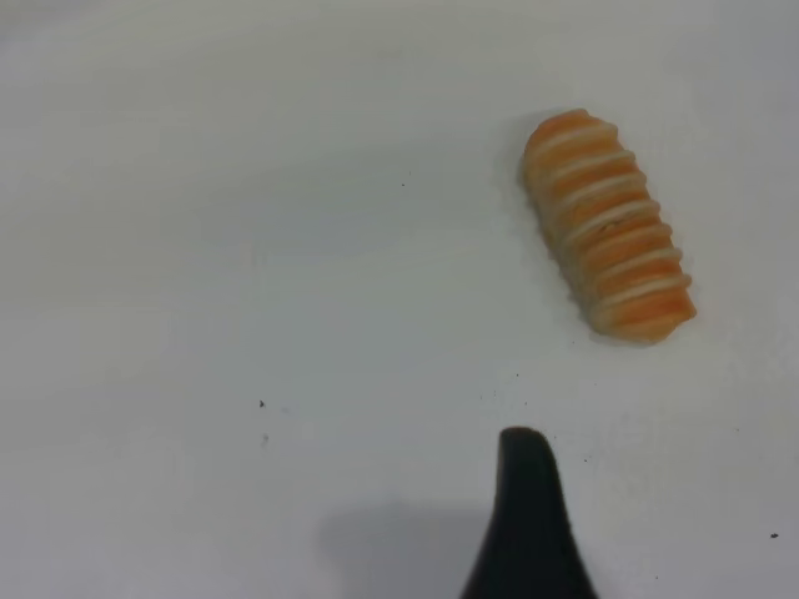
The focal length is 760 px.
Give me the depth of the bread at (608, 243). Measure in centimetres. A rough figure will do. Depth: 43 cm.
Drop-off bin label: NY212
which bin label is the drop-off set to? NY212
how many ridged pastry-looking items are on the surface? Just one
Would the bread at (608, 243) make it through a 5 cm-wide passage? True or false? false
how long the bread at (608, 243) is (centimetres)? A rough figure will do. I'd guess 15 cm.
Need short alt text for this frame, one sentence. A ridged orange-brown item lies on a pale, lightly speckled surface, with a blurry dark shape at the bottom edge.
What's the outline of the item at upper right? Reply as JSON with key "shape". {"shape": "elongated, rounded oblong"}
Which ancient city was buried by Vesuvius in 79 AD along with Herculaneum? Pompeii
